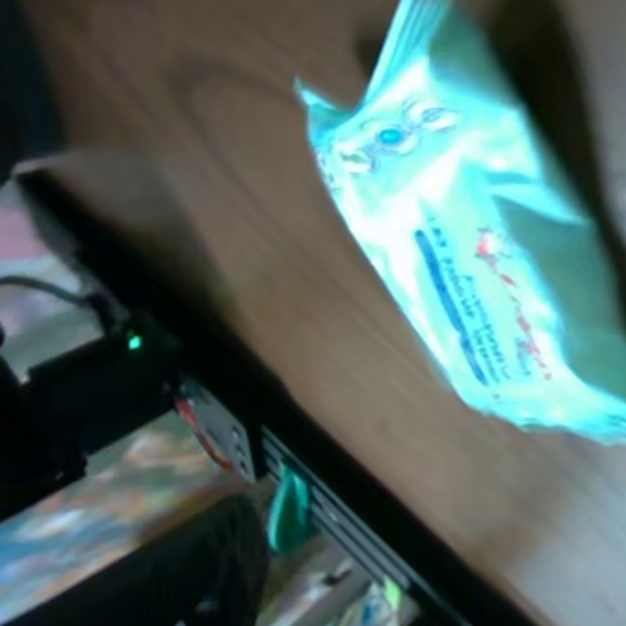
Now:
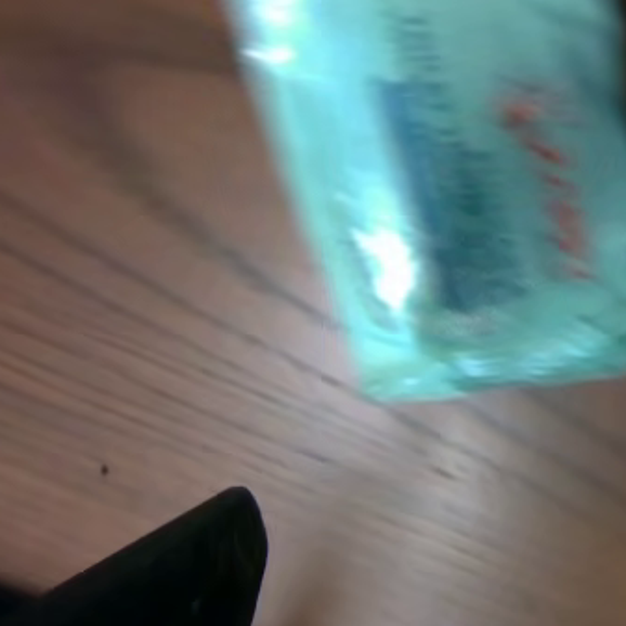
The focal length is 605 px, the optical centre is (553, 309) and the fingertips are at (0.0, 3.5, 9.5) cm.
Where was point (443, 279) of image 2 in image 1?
[471, 361]
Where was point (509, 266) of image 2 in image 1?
[499, 359]
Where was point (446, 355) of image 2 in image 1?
[484, 410]
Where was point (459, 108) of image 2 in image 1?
[454, 253]
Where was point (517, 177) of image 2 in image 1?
[492, 294]
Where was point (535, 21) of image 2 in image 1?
[481, 183]
